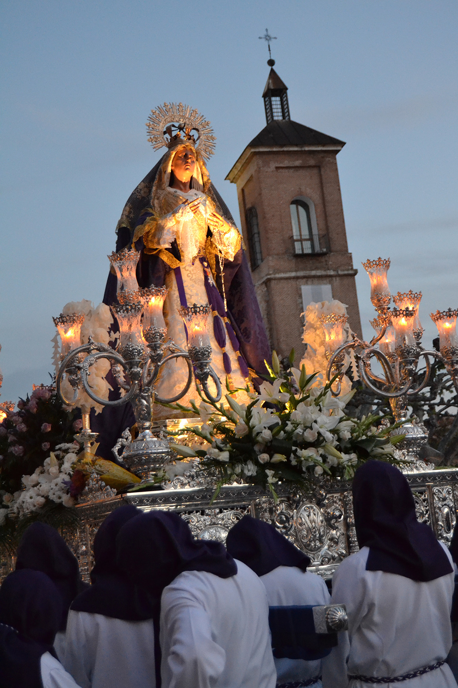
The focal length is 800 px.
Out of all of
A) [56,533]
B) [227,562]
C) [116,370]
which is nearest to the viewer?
[227,562]

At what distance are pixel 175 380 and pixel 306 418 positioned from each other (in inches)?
91.1

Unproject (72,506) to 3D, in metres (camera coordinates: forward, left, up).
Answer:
(5.32, 1.04, -1.08)

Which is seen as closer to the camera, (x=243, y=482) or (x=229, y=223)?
(x=243, y=482)

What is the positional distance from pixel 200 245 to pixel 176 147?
1.03 meters

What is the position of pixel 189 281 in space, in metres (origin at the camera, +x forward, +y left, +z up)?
(7.56, 0.37, 0.59)

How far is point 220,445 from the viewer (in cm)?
481

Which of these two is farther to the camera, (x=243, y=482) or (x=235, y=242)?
(x=235, y=242)

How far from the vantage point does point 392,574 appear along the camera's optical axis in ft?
9.77

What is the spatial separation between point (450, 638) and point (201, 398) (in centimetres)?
229

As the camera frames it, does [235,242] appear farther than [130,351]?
Yes

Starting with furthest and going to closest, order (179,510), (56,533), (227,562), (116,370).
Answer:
(116,370) > (179,510) > (56,533) > (227,562)

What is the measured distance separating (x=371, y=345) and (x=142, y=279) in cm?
253

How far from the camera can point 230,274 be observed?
26.6 ft

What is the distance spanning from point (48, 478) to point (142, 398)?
0.96 m

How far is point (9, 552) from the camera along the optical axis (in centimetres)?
643

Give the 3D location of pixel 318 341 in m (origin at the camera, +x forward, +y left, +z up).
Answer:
(6.97, -0.78, 0.02)

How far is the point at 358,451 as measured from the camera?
5.07 m

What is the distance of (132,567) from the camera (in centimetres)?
258

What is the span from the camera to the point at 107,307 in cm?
648

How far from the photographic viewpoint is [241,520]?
3.40 metres

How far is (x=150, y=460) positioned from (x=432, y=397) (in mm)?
11938

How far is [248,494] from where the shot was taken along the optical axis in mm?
4840
